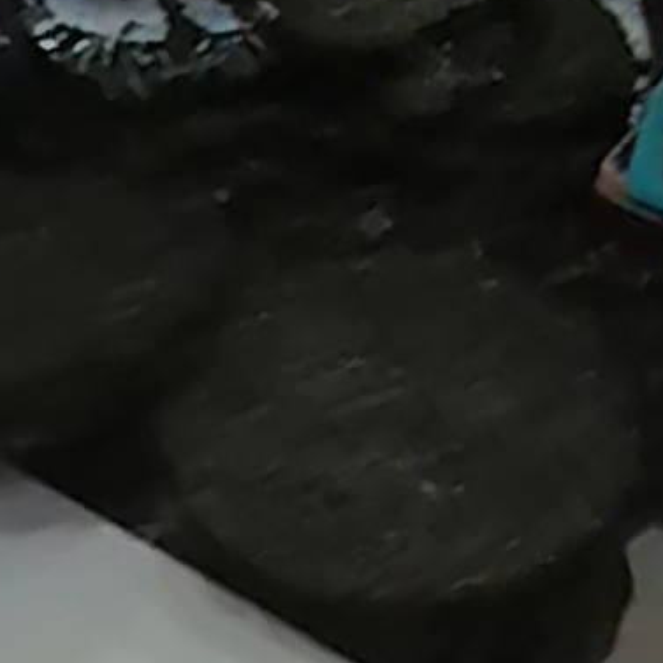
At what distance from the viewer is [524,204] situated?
72.8cm

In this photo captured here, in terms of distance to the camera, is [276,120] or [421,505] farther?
[276,120]

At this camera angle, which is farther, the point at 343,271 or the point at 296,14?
the point at 296,14

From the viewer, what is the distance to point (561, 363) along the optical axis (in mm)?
576

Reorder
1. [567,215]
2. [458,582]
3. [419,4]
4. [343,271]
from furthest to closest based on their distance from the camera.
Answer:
1. [419,4]
2. [567,215]
3. [343,271]
4. [458,582]

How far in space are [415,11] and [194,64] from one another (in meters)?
0.14

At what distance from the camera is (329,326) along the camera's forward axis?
60.9cm

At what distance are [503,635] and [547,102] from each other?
0.36 metres

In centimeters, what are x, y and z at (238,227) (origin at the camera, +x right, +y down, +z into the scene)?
(-4.9, -5.4, 68.4)

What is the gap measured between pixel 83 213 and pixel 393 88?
0.695 ft

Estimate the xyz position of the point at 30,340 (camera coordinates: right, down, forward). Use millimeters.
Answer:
(-123, 4, 531)

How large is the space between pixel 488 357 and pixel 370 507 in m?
0.10

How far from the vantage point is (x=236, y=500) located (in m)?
0.53

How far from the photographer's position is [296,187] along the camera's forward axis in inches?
28.68

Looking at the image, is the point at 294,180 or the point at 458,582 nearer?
the point at 458,582

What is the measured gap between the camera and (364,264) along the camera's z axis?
25.52 inches

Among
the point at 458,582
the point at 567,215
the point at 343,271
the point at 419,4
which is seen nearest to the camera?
the point at 458,582

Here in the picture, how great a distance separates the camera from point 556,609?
20.49 inches

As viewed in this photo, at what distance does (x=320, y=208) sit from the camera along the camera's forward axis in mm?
716

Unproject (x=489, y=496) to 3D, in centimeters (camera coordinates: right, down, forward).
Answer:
(6.2, 6.5, 52.5)

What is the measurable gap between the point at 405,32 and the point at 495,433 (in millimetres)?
323

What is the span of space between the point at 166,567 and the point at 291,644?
0.203ft

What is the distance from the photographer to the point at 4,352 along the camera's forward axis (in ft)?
1.74
